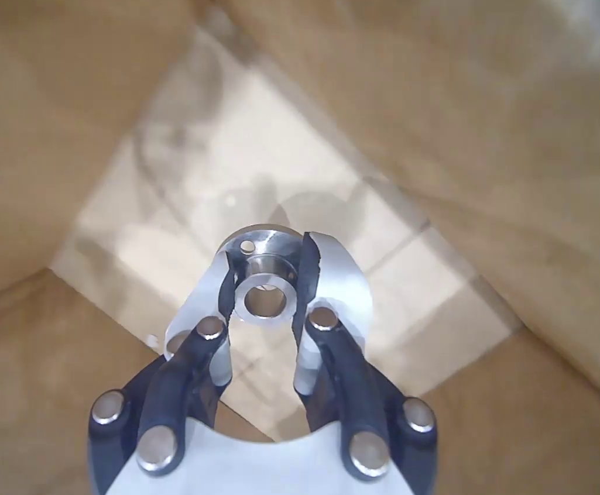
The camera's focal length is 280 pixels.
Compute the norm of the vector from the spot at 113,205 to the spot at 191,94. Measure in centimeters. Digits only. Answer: 9.3
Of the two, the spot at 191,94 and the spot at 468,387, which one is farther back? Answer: spot at 468,387
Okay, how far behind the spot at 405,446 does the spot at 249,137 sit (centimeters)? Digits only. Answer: 10.4
